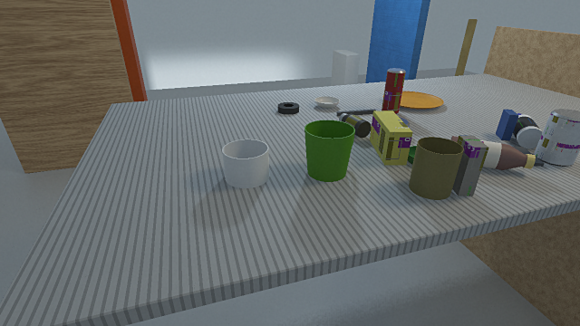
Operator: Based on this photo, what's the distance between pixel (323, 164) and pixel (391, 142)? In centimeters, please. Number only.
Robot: 17
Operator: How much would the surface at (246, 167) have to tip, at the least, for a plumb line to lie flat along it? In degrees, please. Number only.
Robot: 0
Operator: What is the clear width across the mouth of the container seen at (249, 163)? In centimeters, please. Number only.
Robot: 9
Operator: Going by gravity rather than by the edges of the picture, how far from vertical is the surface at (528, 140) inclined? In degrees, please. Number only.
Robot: 0
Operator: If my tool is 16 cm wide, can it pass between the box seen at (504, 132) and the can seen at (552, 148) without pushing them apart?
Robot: No
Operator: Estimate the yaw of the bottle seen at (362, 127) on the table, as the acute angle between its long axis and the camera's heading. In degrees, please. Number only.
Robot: 26
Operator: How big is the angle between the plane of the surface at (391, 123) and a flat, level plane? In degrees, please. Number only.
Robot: 0
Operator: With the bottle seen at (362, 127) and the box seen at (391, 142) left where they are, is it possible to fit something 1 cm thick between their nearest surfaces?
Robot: Yes
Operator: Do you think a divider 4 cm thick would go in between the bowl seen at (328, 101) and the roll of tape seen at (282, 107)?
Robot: Yes
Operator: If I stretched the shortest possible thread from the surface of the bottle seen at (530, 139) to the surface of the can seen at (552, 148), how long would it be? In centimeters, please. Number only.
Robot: 1
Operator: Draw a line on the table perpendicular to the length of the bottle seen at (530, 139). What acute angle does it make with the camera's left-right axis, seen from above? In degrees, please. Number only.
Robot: 22
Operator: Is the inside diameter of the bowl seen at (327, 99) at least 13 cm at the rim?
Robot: No
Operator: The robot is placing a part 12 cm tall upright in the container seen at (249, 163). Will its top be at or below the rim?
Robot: No
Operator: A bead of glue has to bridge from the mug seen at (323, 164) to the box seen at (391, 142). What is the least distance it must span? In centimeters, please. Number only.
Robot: 7
